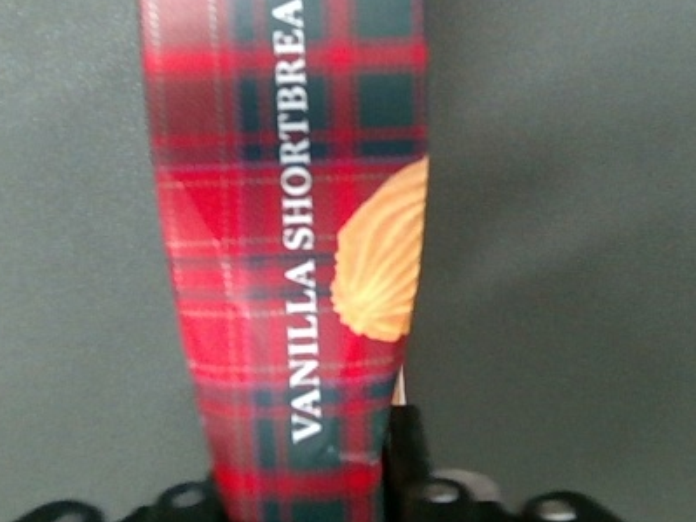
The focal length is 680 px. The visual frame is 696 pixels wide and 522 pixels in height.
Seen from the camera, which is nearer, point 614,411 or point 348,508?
point 348,508

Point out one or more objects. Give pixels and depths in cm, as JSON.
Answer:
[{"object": "red cookie box", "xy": [279, 227], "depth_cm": 9.4}]

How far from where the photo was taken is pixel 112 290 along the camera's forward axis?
205mm

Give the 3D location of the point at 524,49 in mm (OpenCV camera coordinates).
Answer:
(50, -60, 187)

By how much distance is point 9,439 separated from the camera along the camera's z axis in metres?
0.217

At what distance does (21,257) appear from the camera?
0.203 metres

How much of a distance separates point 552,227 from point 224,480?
12.9 cm

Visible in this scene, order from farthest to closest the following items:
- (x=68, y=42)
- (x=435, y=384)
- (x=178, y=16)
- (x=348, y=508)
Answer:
(x=435, y=384) → (x=68, y=42) → (x=348, y=508) → (x=178, y=16)

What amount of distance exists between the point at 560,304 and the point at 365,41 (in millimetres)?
139

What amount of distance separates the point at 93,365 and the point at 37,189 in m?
0.056

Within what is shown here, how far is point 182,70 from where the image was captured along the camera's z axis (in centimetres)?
8.9

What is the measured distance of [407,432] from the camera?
142mm

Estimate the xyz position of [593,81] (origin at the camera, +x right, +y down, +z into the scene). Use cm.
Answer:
(7.1, -5.2, 18.9)

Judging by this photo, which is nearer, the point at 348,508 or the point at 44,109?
the point at 348,508

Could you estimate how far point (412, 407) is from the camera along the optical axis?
0.515 ft

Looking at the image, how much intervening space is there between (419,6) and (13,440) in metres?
0.194

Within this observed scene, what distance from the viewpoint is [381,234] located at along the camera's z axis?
0.096 m

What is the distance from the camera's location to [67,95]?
0.628 feet
